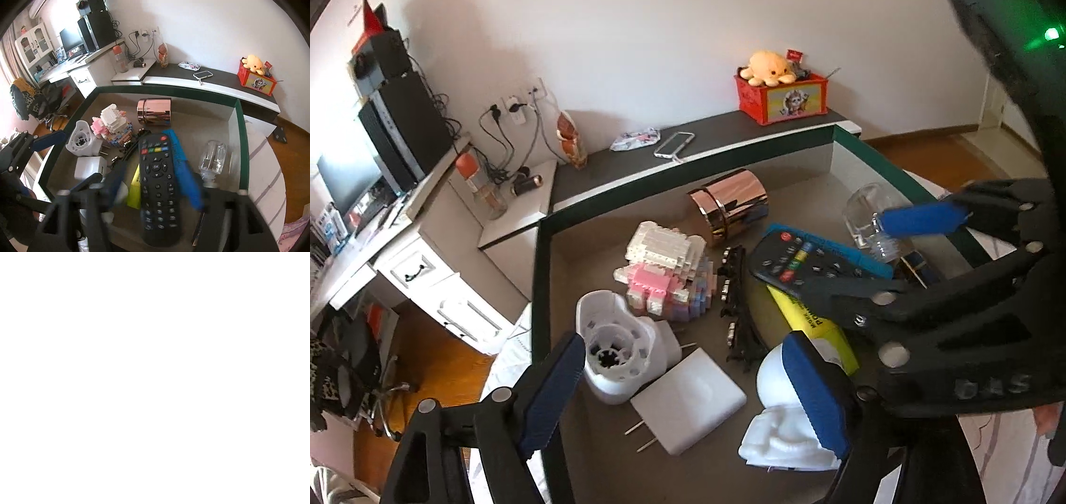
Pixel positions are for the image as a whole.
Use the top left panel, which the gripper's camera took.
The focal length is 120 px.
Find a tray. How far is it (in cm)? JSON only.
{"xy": [243, 136], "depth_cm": 11.6}
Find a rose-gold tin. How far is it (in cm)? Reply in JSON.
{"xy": [155, 113], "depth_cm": 17.4}
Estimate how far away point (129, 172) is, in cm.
16.4
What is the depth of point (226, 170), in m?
0.140
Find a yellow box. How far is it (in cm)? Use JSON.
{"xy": [135, 192], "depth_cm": 13.2}
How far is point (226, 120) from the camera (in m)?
0.182
